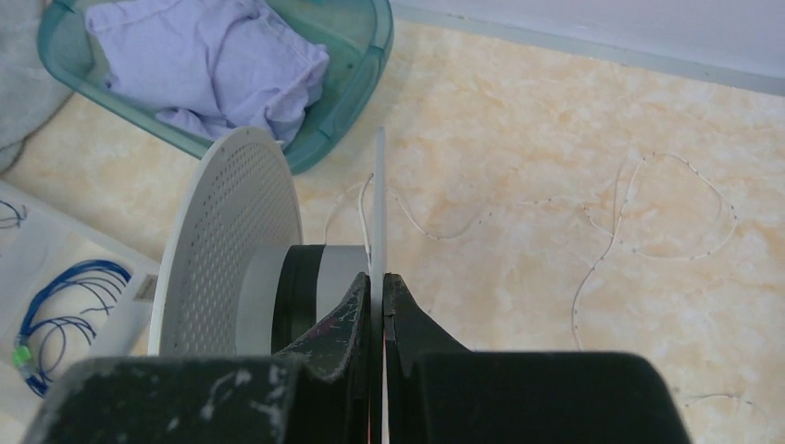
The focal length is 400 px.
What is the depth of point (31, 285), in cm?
44.5
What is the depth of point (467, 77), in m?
0.46
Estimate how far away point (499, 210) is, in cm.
42.3
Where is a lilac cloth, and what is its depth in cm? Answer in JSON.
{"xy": [211, 62], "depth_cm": 39.7}
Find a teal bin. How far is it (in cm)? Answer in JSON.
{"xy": [342, 23], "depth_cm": 47.6}
